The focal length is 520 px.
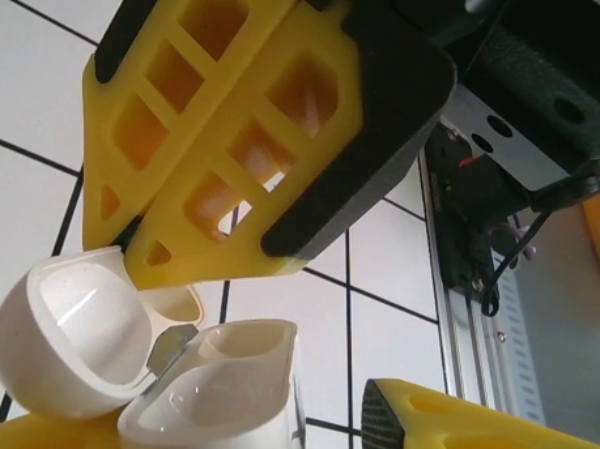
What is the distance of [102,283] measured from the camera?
78mm

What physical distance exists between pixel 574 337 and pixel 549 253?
10.1 cm

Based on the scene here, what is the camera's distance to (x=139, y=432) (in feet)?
0.198

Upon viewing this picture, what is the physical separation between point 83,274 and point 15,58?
26.6 cm

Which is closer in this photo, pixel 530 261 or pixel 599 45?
pixel 599 45

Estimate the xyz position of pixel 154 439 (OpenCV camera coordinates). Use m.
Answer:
(-0.017, 0.025, 0.058)

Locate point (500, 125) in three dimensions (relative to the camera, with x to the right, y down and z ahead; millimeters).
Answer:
(42, -21, 113)

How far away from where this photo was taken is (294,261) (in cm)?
8.5

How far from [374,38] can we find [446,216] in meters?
0.440

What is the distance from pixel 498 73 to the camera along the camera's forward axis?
0.341 feet

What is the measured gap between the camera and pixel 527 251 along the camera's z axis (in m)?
0.580

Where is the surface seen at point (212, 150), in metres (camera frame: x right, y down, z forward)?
(-0.014, -0.012, 0.084)

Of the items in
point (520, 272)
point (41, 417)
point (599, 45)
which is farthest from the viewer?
point (520, 272)

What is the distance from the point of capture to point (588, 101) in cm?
9.0

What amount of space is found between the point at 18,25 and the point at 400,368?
339 mm

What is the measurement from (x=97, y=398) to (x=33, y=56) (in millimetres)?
288

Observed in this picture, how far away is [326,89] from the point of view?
0.266 ft

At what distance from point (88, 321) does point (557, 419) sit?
20.40 inches

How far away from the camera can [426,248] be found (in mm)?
466

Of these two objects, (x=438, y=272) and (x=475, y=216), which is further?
(x=475, y=216)

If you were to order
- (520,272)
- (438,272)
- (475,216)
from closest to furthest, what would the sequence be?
(438,272) < (475,216) < (520,272)

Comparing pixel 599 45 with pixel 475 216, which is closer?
pixel 599 45

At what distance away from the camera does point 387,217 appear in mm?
448
